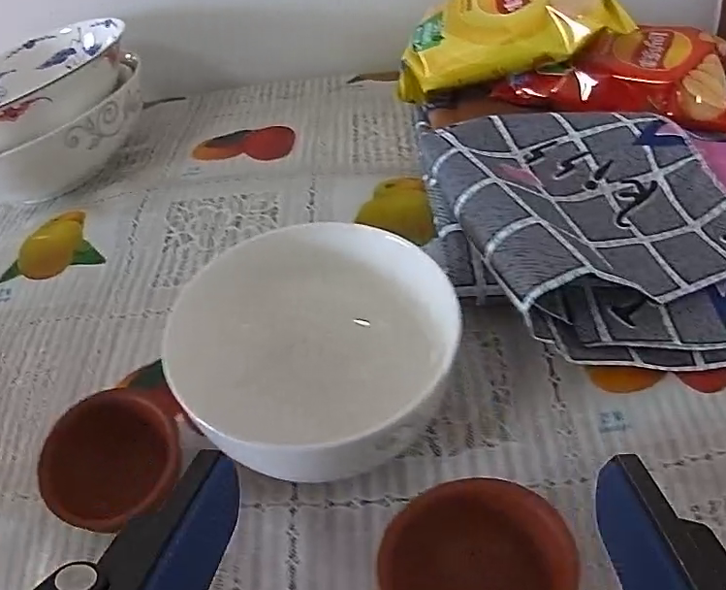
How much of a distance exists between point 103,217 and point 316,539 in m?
0.280

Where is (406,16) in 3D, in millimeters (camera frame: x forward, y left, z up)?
(522, -37, 264)

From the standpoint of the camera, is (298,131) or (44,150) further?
(298,131)

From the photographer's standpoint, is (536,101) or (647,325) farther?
(536,101)

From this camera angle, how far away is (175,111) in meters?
0.529

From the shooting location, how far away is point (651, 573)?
79mm

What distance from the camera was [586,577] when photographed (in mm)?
207

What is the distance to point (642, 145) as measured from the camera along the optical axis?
1.091 ft

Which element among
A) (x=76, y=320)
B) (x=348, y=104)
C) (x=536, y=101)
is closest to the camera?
(x=76, y=320)

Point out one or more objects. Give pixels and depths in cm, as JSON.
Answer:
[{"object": "white bowl", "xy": [314, 349], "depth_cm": 28.2}, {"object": "folded grey checked cloth", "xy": [648, 238], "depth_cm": 30.2}]

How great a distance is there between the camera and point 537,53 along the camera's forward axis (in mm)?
394

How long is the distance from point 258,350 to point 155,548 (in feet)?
0.644

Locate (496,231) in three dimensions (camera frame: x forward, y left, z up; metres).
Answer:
(0.270, -0.061, 0.029)

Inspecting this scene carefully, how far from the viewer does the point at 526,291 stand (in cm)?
23.7

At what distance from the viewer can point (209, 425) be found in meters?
0.207

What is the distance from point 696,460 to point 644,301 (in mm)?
86

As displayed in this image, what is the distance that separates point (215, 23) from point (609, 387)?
472mm

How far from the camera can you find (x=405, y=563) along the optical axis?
0.653 ft
